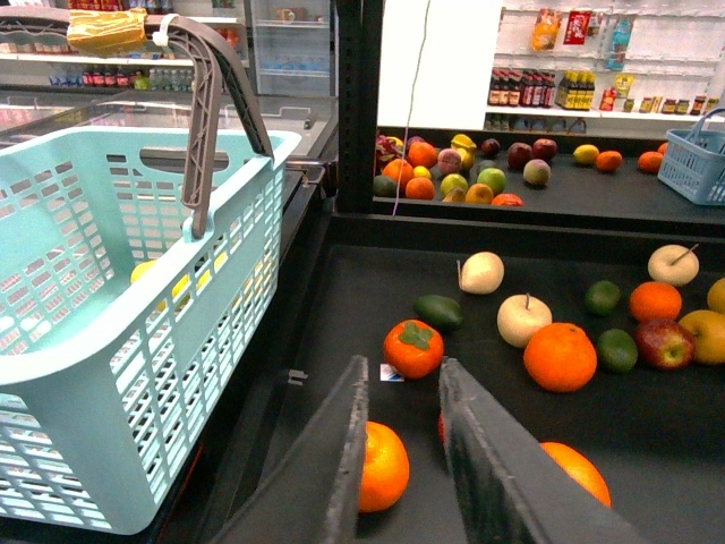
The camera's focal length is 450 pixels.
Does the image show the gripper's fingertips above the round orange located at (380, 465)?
yes

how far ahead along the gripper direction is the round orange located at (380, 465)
23 centimeters

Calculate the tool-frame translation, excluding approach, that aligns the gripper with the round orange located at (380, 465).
1 centimeter to the right / 33 centimeters down

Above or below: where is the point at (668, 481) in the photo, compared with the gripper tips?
below

